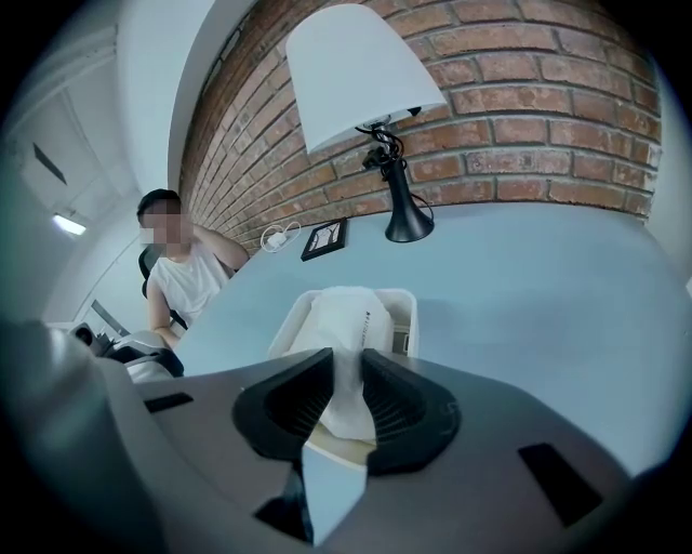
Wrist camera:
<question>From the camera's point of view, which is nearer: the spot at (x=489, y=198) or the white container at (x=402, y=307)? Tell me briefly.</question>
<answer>The white container at (x=402, y=307) is nearer the lens.</answer>
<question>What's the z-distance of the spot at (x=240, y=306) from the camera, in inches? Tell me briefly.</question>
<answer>Depth: 14.6 inches.</answer>
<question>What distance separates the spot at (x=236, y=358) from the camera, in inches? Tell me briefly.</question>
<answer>Around 9.7 inches.</answer>
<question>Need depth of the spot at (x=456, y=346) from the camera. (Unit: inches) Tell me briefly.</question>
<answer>Around 5.4 inches.</answer>
